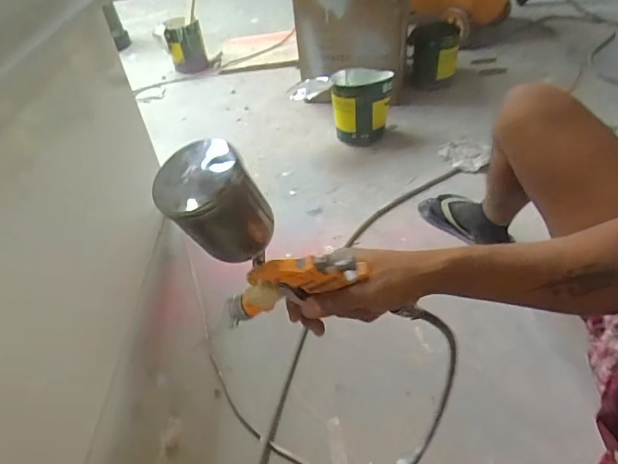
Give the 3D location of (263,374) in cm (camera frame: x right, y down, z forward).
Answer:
(-9.3, 29.0, 88.0)

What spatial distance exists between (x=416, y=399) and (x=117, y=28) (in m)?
2.462

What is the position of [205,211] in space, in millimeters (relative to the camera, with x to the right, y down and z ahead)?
(-82, -16, 344)

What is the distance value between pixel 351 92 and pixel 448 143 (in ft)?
1.160

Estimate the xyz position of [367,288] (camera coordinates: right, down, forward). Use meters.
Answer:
(0.055, 0.053, 0.404)

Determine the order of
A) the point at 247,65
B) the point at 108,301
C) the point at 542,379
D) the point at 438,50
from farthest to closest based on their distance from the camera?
the point at 247,65 > the point at 438,50 > the point at 108,301 > the point at 542,379

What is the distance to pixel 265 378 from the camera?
88.1cm

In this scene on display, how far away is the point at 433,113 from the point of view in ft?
5.174

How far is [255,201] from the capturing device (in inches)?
16.00

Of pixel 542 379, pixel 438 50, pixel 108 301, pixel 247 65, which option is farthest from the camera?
pixel 247 65

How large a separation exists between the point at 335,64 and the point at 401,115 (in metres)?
0.328

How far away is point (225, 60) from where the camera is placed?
7.021 feet

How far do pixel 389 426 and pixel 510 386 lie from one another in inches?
9.42

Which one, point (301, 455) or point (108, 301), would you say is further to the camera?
point (108, 301)

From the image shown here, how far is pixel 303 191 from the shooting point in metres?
1.255

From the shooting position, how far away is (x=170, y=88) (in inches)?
76.05

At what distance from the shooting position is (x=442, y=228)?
109.6 centimetres

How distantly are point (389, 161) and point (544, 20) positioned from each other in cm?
167.5

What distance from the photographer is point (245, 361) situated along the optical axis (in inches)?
34.40

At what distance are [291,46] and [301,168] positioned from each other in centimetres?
92.6

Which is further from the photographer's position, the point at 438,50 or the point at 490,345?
the point at 438,50

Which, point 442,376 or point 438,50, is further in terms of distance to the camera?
point 438,50

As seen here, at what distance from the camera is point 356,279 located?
0.405 m
